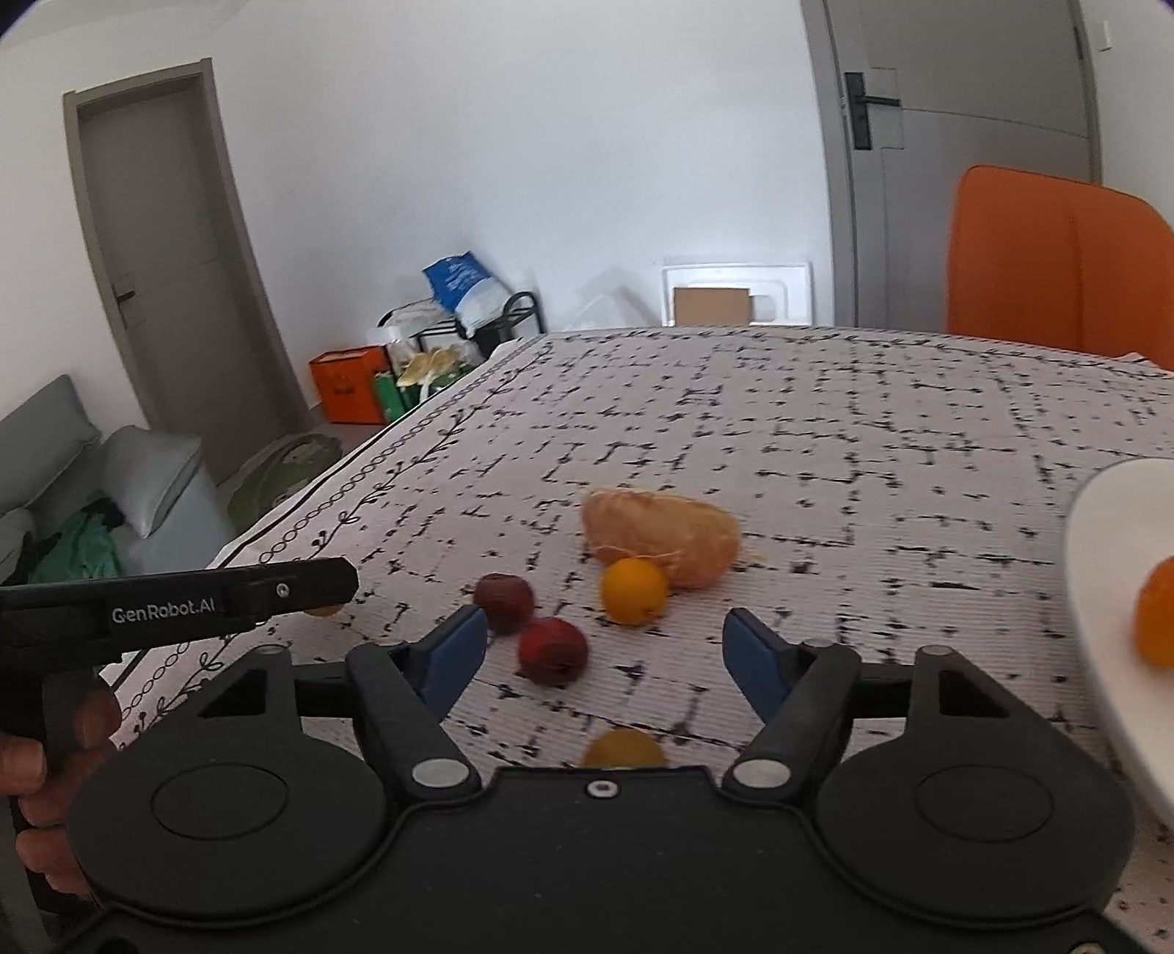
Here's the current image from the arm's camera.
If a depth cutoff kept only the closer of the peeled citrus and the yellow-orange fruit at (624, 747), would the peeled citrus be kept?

no

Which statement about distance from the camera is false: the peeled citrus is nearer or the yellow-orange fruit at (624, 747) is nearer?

the peeled citrus is nearer

